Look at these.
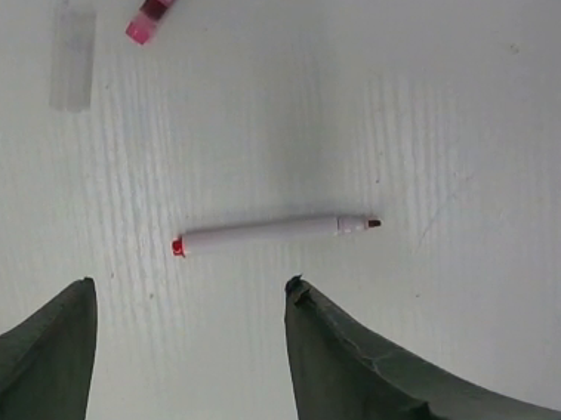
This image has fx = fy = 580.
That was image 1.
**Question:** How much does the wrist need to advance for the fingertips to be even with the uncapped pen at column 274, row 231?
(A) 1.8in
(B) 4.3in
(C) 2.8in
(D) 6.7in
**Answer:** C

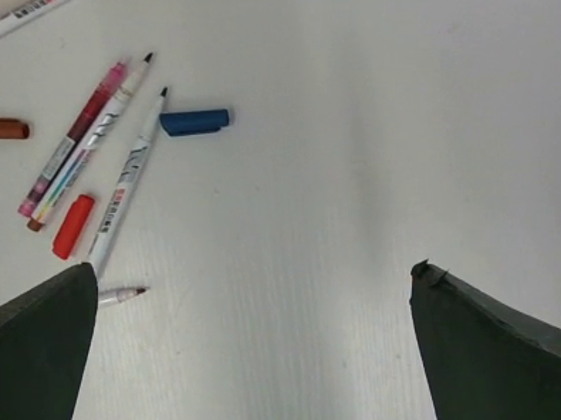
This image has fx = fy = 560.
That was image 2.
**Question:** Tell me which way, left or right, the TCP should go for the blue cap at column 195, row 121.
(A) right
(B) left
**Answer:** B

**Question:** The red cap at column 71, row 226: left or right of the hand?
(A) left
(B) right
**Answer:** A

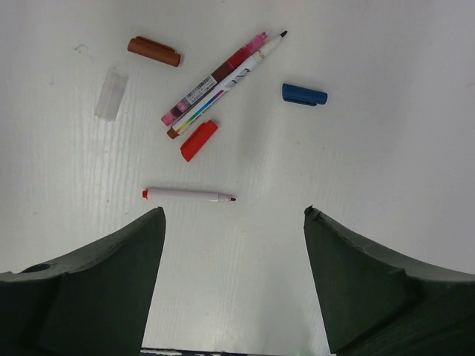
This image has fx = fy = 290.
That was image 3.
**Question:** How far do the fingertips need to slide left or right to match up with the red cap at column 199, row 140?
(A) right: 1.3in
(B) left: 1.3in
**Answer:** B

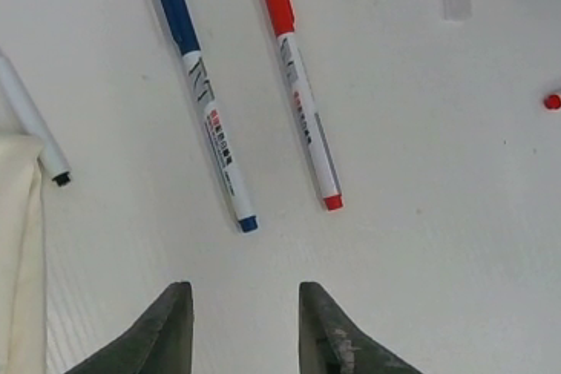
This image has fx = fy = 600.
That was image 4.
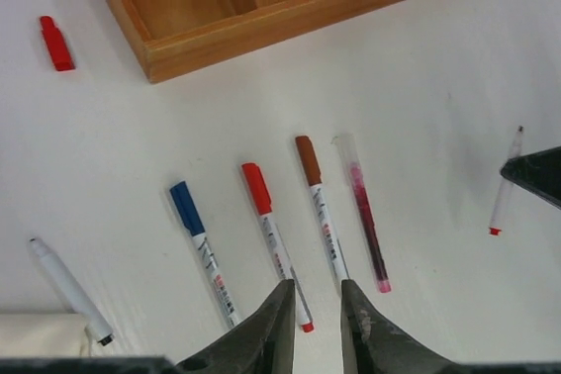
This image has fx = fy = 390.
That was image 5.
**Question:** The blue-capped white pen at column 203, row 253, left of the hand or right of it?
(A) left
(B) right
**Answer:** A

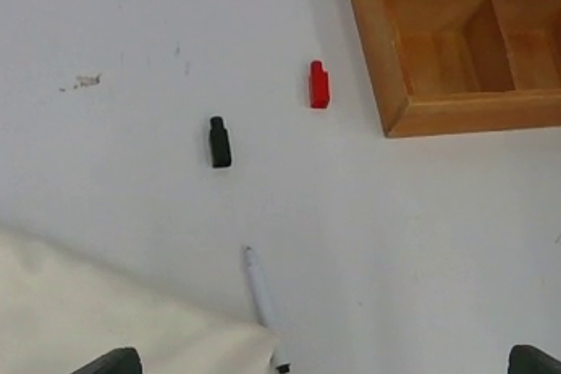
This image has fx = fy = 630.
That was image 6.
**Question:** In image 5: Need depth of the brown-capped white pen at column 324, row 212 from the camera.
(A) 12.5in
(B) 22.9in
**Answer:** A

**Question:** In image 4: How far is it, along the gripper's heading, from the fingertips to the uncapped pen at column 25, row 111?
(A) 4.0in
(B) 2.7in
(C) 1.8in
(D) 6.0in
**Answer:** D

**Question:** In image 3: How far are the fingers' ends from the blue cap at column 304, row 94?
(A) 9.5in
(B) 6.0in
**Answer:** B

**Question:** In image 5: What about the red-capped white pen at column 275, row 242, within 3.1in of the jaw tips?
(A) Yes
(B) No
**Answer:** B

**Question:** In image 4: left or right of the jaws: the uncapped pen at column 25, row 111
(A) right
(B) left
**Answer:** B

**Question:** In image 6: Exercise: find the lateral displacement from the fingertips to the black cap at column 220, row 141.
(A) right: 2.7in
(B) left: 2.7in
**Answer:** B

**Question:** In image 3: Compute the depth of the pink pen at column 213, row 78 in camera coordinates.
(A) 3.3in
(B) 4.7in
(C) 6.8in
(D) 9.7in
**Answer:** D

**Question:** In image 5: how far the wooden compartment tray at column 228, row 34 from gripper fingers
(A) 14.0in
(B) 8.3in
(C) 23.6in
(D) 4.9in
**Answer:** B

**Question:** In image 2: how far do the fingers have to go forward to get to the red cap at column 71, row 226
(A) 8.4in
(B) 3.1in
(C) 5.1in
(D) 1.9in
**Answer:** C

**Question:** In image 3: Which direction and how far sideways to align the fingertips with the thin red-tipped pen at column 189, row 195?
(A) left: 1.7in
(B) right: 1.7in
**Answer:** A

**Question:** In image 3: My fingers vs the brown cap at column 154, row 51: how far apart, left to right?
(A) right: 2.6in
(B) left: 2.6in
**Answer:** B

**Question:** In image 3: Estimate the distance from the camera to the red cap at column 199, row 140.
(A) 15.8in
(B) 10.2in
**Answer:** B

